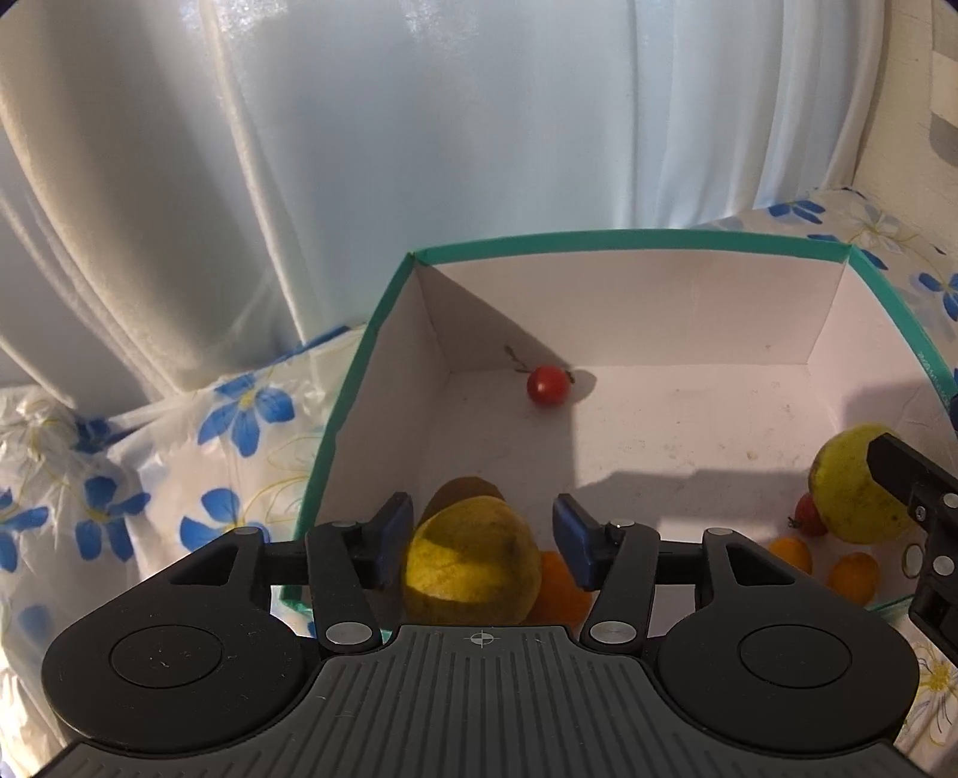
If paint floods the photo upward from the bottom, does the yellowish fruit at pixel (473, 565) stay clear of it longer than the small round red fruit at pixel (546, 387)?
no
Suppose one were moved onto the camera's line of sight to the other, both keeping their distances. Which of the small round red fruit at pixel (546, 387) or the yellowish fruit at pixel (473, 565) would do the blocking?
the yellowish fruit
